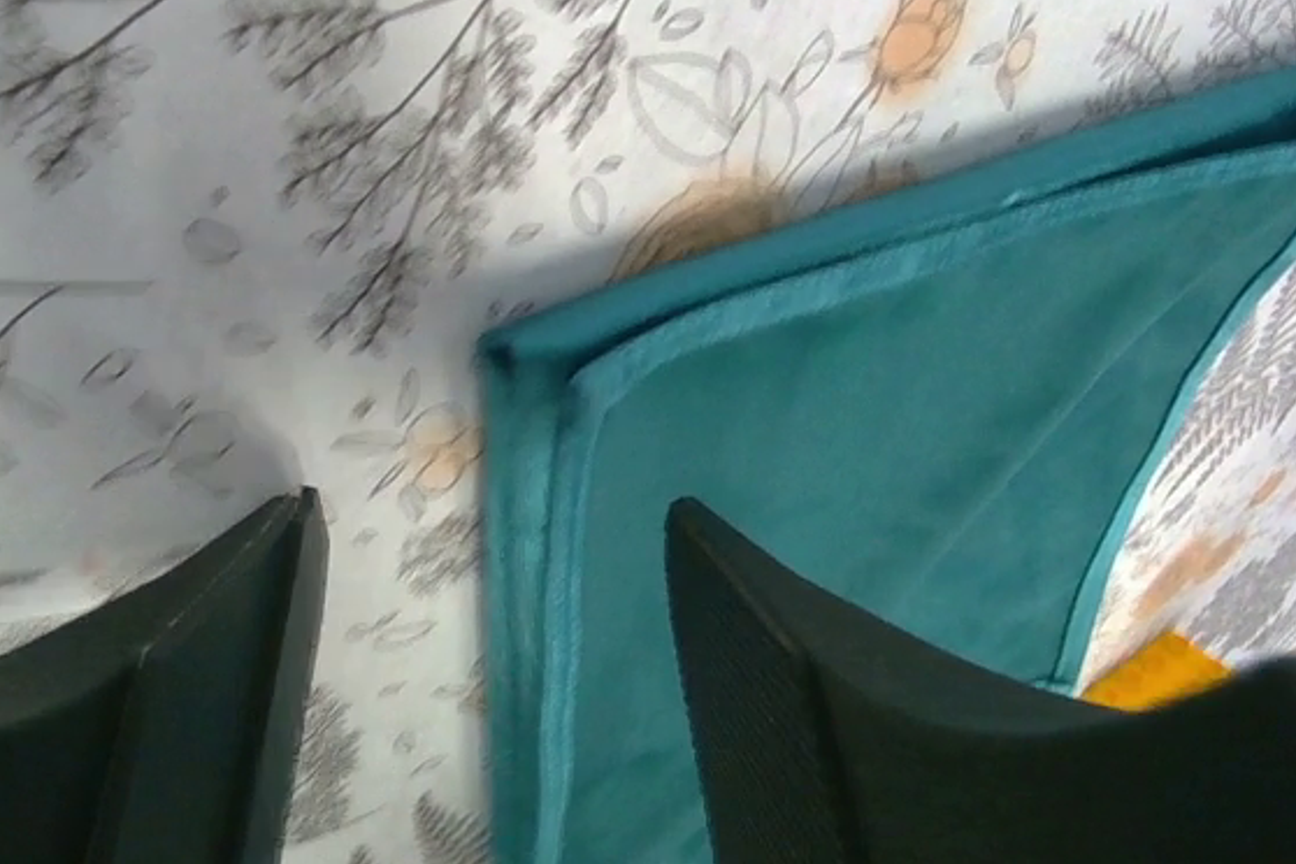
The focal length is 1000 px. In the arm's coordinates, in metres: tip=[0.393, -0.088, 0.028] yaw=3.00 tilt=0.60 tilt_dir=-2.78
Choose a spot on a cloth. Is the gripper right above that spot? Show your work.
Cloth: pixel (36, 226)
Spot straight below the gripper: (437, 450)
Gap right in the picture ≈ -0.049 m
Gap up in the picture ≈ 0.051 m
Picture right, in the arm's axes = (cos(yaw), sin(yaw)) = (cos(3.00), sin(3.00)) = (-0.990, 0.141)
Picture up, in the arm's axes = (-sin(yaw), cos(yaw)) = (-0.141, -0.990)
Move = gap right * picture right + gap up * picture up = -0.049 * (-0.990, 0.141) + 0.051 * (-0.141, -0.990) = (0.041, -0.057) m
Target = tip + move = (0.393, -0.088) + (0.041, -0.057) = (0.434, -0.145) m
Length of the move = sqrt(0.041^2 + (-0.057)^2) = 0.070 m
Lined up (within 0.02 m)? 0.070 >= 0.02, so no
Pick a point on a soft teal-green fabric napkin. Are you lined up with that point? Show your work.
Soft teal-green fabric napkin: pixel (904, 377)
Spot straight below the gripper: (437, 450)
Gap right in the picture ≈ 0.105 m
Gap up in the picture ≈ -0.017 m (as if seen from straight overhead; perspective puts the point's pixel above the landing spot)
Picture right, in the arm's axes = (cos(yaw), sin(yaw)) = (cos(3.00), sin(3.00)) = (-0.990, 0.141)
Picture up, in the arm's axes = (-sin(yaw), cos(yaw)) = (-0.141, -0.990)
Move = gap right * picture right + gap up * picture up = 0.105 * (-0.990, 0.141) + (-0.017) * (-0.141, -0.990) = (-0.102, 0.032) m
Target = tip + move = (0.393, -0.088) + (-0.102, 0.032) = (0.291, -0.056) m
Length of the move = sqrt((-0.102)^2 + 0.032^2) = 0.107 m
Lined up (within 0.02 m)? 0.107 >= 0.02, so no
